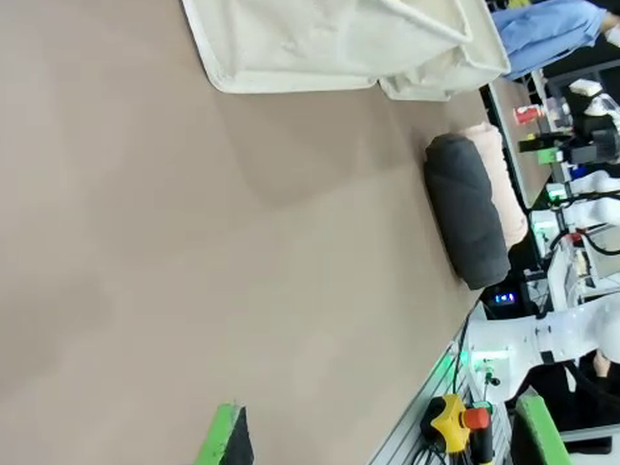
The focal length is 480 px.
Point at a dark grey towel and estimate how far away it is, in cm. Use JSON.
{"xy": [458, 186], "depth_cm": 60.2}
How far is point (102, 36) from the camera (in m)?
0.230
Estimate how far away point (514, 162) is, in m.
1.881
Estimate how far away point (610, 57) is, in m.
3.760
